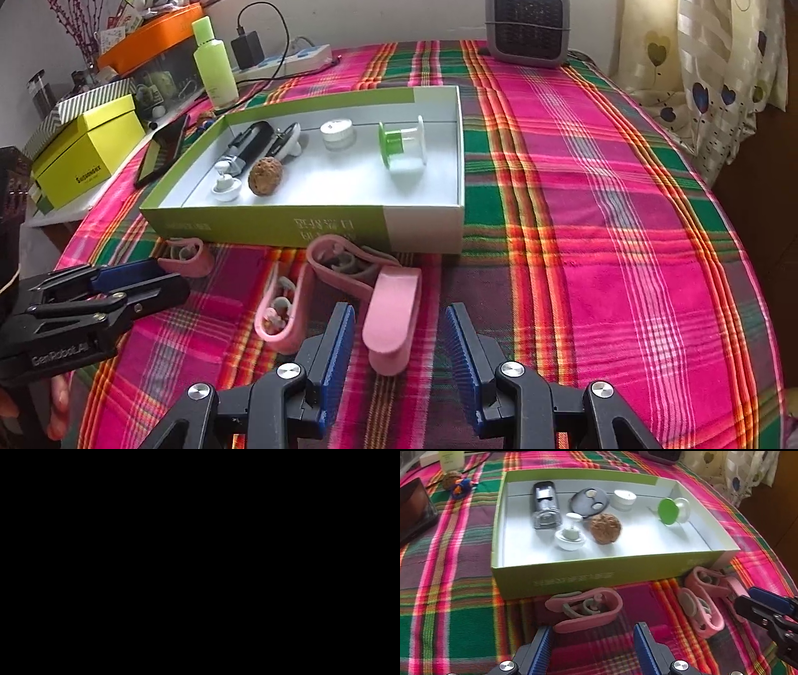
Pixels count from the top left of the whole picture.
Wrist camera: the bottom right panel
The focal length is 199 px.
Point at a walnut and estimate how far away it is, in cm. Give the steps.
Pixel: (605, 528)
Edges: (592, 536), (618, 519)
Size in the image = √((618 - 592)² + (536 - 519)²) = 31 px
Real size ≈ 2.8 cm
Distance = focal length × real size / size in the image = 199 × 2.8 / 31 = 18.0 cm
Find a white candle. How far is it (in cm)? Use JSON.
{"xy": [624, 500], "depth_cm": 21.3}
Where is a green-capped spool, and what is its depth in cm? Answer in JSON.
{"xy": [671, 511], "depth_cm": 21.3}
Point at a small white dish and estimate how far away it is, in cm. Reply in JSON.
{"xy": [570, 538], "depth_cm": 16.0}
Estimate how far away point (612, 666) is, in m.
0.120
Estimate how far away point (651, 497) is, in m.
0.267
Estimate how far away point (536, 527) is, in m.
0.178
